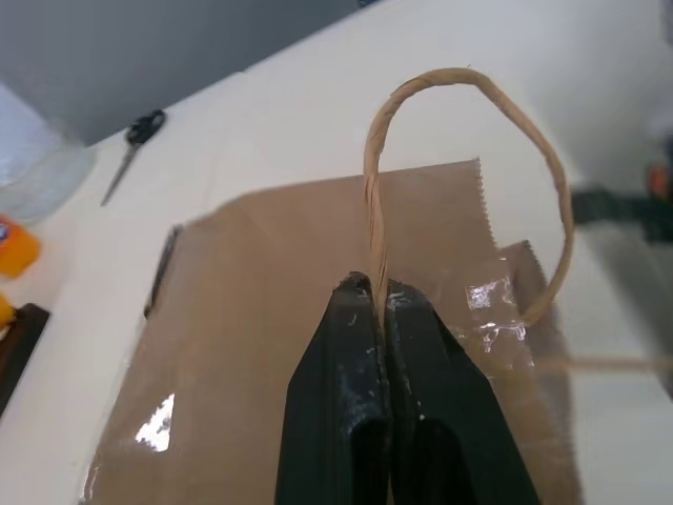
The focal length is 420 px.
If I'm looking through this camera, how far away is the scissors at (136,127)? Round it.
56 cm

I need to know which is nearer the camera, pixel (17,303) or pixel (351,315).
Pixel (351,315)

Order pixel (131,153) and pixel (399,287) by distance to the camera: which is closest?
Pixel (399,287)

Give the depth of pixel (23,255) relative to the camera. Round it.
45 cm

